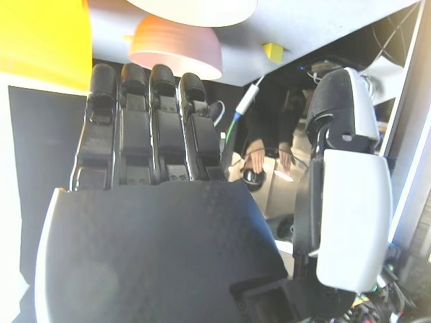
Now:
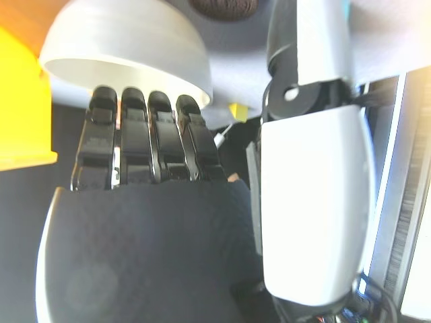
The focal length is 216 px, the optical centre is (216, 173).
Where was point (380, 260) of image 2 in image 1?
[412, 210]
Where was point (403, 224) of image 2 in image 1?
out of view
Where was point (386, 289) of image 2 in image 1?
[416, 238]
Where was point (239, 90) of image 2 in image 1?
[275, 24]
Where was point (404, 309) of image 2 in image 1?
out of view
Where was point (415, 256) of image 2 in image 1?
out of view
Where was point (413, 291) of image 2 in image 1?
out of view
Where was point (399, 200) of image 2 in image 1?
out of view
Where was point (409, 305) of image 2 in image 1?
out of view
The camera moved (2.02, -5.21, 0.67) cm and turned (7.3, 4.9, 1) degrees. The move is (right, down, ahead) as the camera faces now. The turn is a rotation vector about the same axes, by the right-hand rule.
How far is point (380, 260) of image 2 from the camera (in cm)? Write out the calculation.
In image 1: (412, 210)
Lens distortion: too large to triangulate
Estimated depth ≈ 38.6 cm
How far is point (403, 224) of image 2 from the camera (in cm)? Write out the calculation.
In image 1: out of view, so can't triangulate
Estimated depth ≈ 36.2 cm
